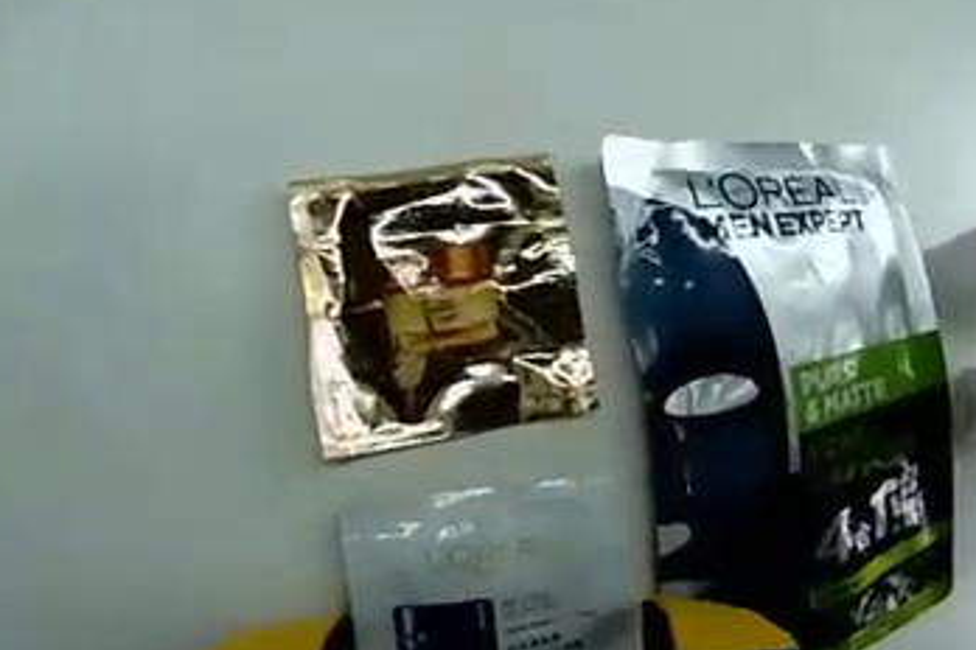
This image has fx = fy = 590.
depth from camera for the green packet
The depth is 14.1 centimeters.

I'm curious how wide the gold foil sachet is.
Best guess: 6.2 centimeters.

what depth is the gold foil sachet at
The depth is 13.4 centimeters.

